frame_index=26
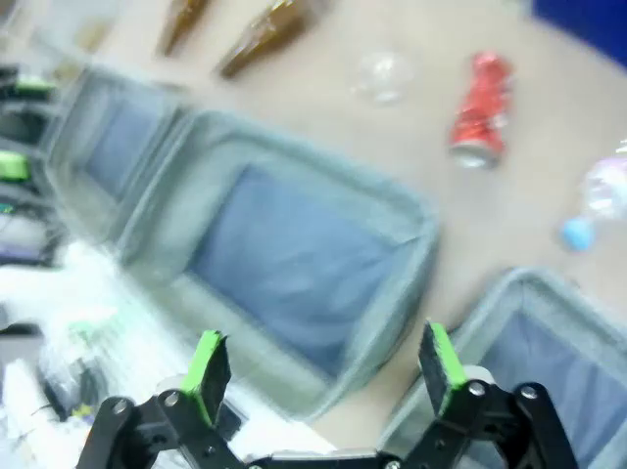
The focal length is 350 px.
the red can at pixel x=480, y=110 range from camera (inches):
12.4
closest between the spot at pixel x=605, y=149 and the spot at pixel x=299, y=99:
spot at pixel x=605, y=149
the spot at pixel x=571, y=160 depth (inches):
12.2
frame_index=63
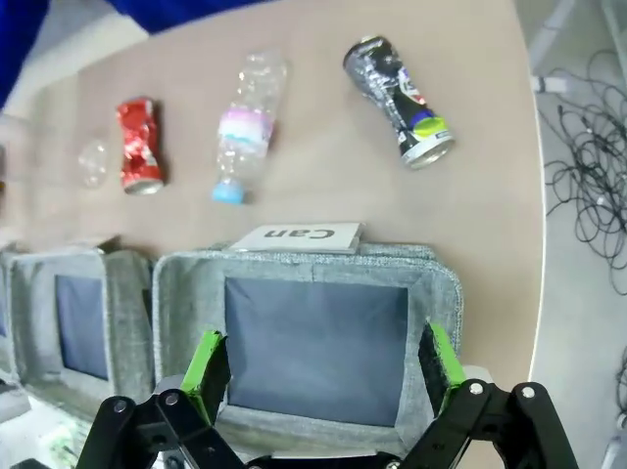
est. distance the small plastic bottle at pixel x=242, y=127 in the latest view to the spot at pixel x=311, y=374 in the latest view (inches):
10.6
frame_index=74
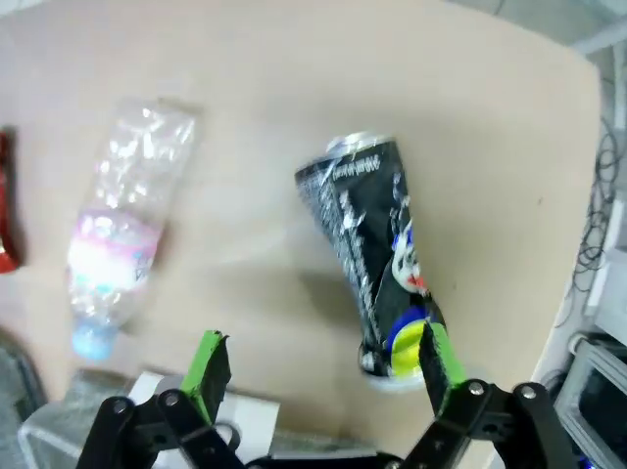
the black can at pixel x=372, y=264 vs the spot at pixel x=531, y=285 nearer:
black can at pixel x=372, y=264
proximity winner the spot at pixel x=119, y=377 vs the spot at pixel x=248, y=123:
spot at pixel x=248, y=123
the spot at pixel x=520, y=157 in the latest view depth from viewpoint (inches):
8.0
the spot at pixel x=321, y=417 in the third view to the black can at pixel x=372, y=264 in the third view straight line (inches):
5.7
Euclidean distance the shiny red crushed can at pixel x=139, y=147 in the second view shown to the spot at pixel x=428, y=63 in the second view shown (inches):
13.9
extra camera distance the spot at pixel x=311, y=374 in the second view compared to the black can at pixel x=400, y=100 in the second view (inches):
2.6
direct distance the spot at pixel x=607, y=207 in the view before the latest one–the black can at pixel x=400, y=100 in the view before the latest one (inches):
46.4
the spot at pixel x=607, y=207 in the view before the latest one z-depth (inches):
38.0
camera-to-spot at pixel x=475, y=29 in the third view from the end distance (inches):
14.2
